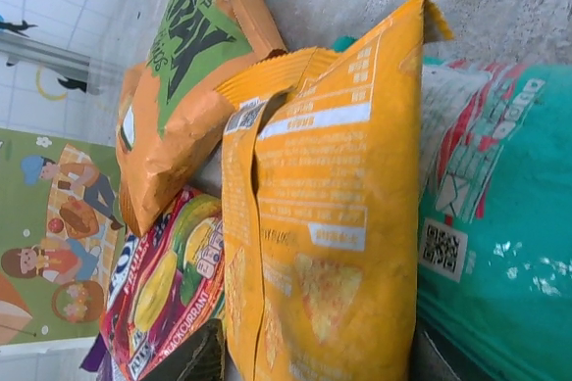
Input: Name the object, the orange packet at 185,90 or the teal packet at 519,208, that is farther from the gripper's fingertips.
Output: the orange packet
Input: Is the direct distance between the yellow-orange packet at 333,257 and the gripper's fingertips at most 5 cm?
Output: yes
